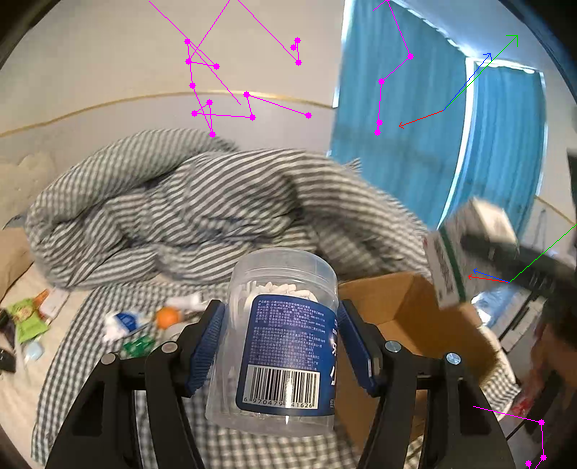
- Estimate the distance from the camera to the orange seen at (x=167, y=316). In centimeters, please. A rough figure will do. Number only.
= 40
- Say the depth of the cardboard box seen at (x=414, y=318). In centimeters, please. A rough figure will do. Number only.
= 43
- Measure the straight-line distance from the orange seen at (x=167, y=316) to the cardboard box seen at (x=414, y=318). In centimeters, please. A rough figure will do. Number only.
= 55
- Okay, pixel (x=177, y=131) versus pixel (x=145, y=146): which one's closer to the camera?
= pixel (x=145, y=146)
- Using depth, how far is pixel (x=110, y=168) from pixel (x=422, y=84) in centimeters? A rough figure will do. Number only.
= 213
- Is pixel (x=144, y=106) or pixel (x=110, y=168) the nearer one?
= pixel (x=110, y=168)
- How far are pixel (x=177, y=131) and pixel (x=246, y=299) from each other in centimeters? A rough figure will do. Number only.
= 59
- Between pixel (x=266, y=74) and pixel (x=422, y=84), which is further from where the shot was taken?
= pixel (x=422, y=84)
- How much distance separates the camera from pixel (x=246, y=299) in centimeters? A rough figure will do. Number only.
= 9
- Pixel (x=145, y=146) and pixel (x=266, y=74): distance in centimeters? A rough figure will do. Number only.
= 100
